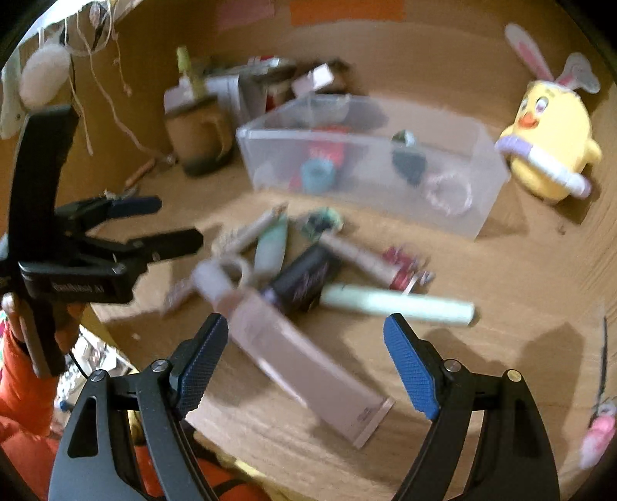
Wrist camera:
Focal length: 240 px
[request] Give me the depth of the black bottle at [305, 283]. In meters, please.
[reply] 0.144 meters from the camera.
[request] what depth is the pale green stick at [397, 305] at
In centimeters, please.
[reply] Maybe 14.5 centimeters.
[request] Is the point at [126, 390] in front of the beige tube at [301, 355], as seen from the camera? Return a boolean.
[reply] True
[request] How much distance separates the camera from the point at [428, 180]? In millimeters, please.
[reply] It's about 169 millimeters away.
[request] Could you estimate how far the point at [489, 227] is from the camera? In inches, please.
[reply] 7.5 inches, roughly.
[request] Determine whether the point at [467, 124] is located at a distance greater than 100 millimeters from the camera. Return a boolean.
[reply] True
